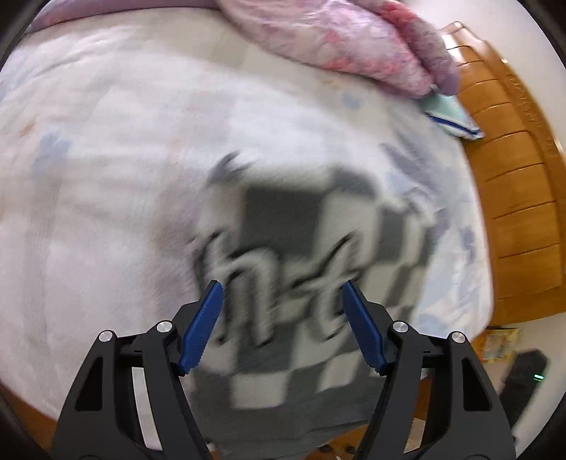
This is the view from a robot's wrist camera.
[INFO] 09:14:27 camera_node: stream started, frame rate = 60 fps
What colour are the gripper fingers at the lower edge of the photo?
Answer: Black
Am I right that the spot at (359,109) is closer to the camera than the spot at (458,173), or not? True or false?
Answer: true
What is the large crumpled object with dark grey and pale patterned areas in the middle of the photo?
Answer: It appears to be a piece of patterned fabric, such as a garment or a blanket.
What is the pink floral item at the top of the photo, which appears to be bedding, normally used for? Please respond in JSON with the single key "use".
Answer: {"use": "covering a bed or resting on it"}
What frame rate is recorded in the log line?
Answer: 60 fps
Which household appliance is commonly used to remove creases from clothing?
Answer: An iron
